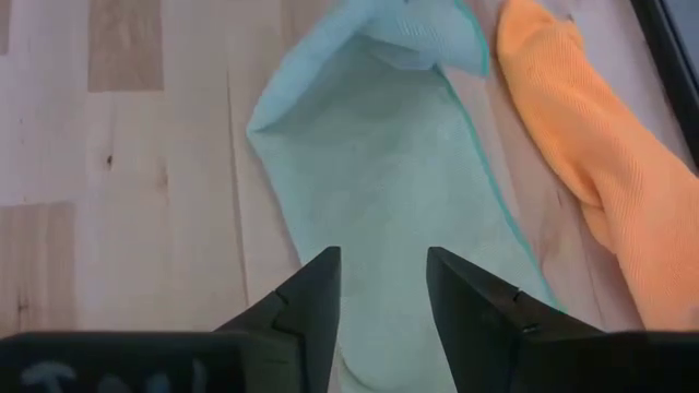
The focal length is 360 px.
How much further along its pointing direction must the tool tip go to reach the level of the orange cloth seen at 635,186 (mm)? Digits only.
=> 163
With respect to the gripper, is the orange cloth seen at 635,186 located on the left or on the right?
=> right
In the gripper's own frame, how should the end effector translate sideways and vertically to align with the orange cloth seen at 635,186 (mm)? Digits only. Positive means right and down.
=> 209, 31
